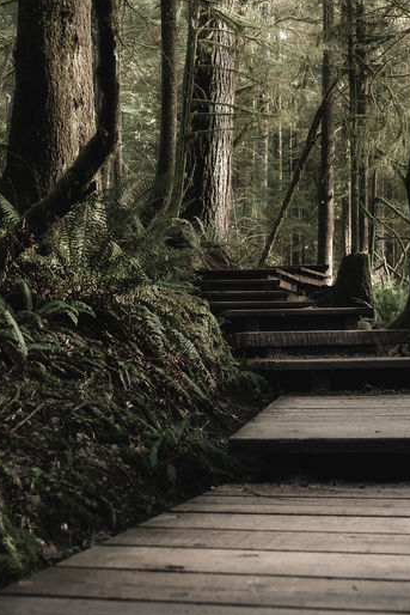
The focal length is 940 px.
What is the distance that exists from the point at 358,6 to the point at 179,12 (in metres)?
7.76

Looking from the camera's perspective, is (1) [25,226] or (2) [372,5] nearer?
(1) [25,226]

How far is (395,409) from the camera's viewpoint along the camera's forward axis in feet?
17.3

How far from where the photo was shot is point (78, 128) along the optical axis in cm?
732

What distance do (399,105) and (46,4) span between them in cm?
709

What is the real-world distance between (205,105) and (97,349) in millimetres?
8293

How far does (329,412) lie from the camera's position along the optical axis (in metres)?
5.24

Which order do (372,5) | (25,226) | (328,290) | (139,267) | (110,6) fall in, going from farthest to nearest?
(372,5), (328,290), (139,267), (25,226), (110,6)

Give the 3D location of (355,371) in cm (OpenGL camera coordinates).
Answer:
(104, -43, -653)

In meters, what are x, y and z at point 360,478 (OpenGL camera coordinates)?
(0.73, -0.78, -4.49)

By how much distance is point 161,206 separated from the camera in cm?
1009

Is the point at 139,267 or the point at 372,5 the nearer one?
the point at 139,267

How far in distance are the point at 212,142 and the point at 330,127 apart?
4.11m

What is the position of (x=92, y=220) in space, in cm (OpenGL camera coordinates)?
(-77, 61, -647)

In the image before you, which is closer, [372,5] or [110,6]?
[110,6]

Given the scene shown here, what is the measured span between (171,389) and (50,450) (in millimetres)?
1493

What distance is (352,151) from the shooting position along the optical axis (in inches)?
550

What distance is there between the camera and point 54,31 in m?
7.12

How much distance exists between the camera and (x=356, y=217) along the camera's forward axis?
58.2ft

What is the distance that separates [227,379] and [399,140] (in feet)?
25.5

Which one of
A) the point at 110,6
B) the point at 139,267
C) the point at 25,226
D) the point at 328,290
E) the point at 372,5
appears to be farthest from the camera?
the point at 372,5

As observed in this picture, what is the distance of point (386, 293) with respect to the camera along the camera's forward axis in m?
14.1

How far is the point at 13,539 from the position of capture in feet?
11.3
